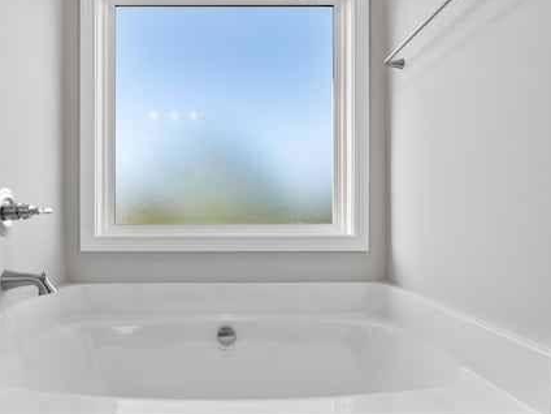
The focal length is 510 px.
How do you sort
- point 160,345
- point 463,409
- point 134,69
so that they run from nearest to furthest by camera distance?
point 463,409
point 160,345
point 134,69

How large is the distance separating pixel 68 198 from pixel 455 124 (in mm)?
1316

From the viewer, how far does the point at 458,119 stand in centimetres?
135

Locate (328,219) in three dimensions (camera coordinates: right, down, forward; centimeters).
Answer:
(21, 5, 207)

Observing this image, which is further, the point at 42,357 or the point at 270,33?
the point at 270,33

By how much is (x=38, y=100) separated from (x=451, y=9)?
124 cm

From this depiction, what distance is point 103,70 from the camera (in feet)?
6.34

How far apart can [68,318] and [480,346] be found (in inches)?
48.9

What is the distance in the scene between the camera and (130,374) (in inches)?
62.9

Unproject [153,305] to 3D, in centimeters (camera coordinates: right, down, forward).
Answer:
(-43, 35, 178)

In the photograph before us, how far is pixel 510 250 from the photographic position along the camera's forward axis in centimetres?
111

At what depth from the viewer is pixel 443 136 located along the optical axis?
1435 millimetres

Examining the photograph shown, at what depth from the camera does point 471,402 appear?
0.96m

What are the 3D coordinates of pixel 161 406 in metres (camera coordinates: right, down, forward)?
(-0.20, 0.35, 0.88)

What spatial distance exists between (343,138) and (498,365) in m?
1.13

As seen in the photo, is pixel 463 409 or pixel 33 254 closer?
pixel 463 409

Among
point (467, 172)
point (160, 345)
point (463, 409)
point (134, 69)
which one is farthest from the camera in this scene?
point (134, 69)

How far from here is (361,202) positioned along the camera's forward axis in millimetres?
1925

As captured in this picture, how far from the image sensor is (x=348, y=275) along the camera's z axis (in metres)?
1.92

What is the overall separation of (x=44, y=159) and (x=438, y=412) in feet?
4.45

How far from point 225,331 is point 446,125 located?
36.4 inches

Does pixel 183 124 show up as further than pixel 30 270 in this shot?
Yes

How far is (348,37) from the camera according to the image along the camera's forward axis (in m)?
1.99
